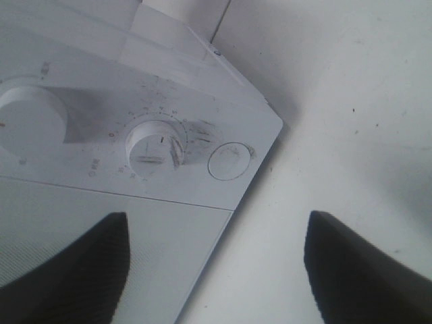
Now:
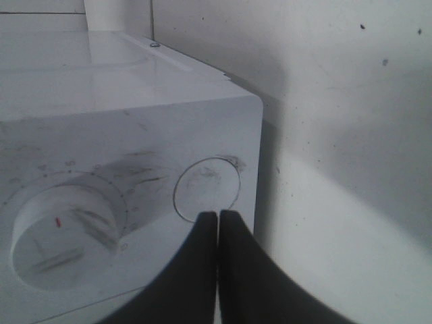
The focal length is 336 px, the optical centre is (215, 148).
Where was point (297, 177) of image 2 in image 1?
[282, 177]
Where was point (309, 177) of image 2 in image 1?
[289, 179]
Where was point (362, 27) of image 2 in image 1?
[353, 110]
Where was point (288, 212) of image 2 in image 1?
[266, 196]
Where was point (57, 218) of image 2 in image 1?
[162, 137]
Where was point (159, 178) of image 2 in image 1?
[210, 141]
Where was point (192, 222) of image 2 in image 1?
[211, 175]
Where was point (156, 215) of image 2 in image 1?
[197, 161]
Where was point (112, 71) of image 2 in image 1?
[199, 65]
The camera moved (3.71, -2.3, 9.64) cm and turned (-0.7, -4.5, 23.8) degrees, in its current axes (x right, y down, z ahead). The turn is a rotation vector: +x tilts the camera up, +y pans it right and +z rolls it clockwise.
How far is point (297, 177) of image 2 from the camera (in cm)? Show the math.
In image 1: (282, 177)
Lens distortion: small
Corrected for the turn = (282, 177) rotated by (0.7, 4.5, -23.8) degrees = (314, 138)
Parallax in y = 138 - 177 = -39 px
Pixels from centre = 138 - 148 = -10 px
Depth = (focal length * move down - pixels from centre * move ahead) / parallax = (336 * (-2.3) - (-10) * 9.64) / (-39) = (-772.8 - (-96.4)) / (-39) = -676.4 / (-39) = 17.3 cm
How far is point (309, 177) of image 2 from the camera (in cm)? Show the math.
In image 1: (289, 179)
Lens distortion: small
Corrected for the turn = (289, 179) rotated by (0.7, 4.5, -23.8) degrees = (322, 137)
Parallax in y = 137 - 177 = -40 px
Pixels from centre = 137 - 148 = -11 px
Depth = (focal length * move down - pixels from centre * move ahead) / parallax = (336 * (-2.3) - (-11) * 9.64) / (-40) = (-772.8 - (-106.04)) / (-40) = -666.76 / (-40) = 16.7 cm
